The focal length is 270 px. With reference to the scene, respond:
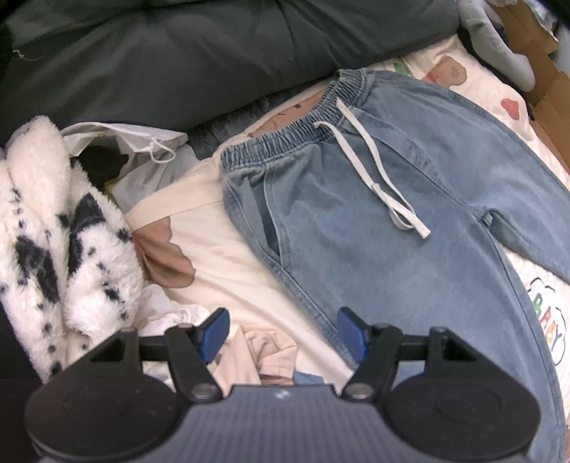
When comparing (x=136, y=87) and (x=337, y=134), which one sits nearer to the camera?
(x=136, y=87)

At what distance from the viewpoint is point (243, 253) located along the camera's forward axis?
29.7 cm

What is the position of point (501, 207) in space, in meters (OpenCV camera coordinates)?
(0.327, -0.058, 0.279)

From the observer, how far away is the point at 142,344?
0.085 metres

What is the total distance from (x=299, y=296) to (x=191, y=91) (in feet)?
0.954

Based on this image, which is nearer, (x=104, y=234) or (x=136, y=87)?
(x=104, y=234)

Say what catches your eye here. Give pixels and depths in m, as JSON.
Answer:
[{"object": "crumpled pink cloth", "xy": [264, 353], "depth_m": 0.260}, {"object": "dark grey duvet", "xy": [214, 53], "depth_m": 0.263}, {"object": "cream printed bedsheet", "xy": [221, 256], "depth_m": 0.293}, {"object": "white drawstring", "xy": [364, 173], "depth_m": 0.319}, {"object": "plastic bag", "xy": [135, 150], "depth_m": 0.257}]

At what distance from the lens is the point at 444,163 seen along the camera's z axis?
0.312m

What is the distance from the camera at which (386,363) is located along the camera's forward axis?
70 millimetres

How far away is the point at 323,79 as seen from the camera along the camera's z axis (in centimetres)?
39.7

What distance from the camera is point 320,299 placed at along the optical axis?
265 mm

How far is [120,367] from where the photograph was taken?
0.062 meters

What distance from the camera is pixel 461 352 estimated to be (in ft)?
0.233

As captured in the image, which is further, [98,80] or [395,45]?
[395,45]

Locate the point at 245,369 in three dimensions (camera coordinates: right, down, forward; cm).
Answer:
(-3.0, 11.9, 23.8)

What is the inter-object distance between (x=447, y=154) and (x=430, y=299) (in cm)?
21.8

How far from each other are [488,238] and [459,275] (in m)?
0.079

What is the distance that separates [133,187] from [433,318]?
1.343ft
